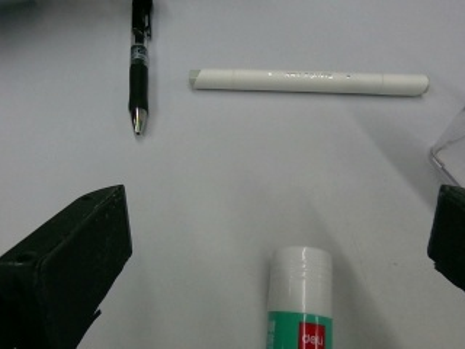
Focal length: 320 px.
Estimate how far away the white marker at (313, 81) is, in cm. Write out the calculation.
Actual span ~ 14.4 cm
Endpoints: (189, 78), (427, 85)
Span in pixels = sqrt((427 - 189)**2 + (85 - 78)**2) = 238 px
Depth = focal length * actual span / span in pixels = 320 * 14.4 / 238 = 19.4 cm
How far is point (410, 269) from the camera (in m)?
0.145
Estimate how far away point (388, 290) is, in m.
0.141
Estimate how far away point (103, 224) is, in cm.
7.8
